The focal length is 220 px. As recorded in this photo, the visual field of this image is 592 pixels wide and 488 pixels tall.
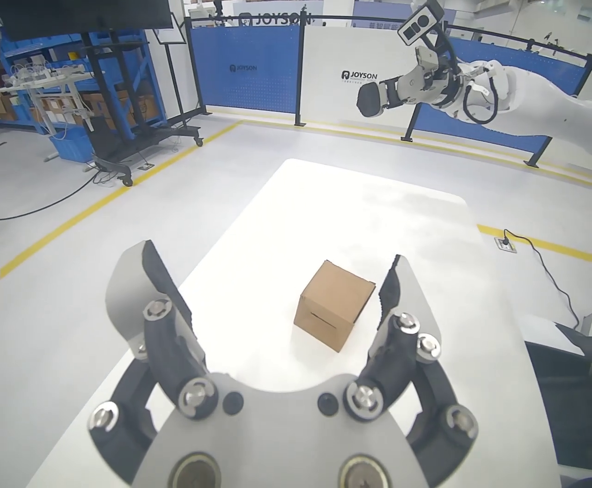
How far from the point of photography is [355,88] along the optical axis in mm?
2590

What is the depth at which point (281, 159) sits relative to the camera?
2.261 m

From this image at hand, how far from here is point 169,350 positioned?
7.1cm

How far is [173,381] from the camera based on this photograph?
6.6 centimetres

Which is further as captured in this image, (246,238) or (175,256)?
(175,256)

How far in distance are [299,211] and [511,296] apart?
138.7cm

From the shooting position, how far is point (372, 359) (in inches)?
3.01

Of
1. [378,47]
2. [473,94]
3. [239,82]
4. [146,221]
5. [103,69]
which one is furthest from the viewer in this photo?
[239,82]

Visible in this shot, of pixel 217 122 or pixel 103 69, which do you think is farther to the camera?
pixel 217 122

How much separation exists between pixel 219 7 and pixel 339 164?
268.4 cm

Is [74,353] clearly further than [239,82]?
No

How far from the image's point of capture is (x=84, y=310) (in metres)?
1.014

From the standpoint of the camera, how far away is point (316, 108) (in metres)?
2.901

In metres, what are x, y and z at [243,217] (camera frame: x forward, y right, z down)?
(0.541, -0.095, -0.074)

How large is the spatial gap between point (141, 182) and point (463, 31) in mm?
3408

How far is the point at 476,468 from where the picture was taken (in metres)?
0.224

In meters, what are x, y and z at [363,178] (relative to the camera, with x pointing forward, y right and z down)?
(0.720, 0.264, -0.229)

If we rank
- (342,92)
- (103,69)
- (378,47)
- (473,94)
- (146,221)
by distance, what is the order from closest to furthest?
(473,94) → (146,221) → (103,69) → (378,47) → (342,92)

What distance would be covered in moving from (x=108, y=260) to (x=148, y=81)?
244.6cm

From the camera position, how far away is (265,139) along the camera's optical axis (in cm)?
265.8

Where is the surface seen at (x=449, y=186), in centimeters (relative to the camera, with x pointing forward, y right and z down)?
(196.0, 152.2, -56.2)

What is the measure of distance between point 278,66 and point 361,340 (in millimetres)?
3393

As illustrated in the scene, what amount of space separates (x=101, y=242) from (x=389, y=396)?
174.3 cm
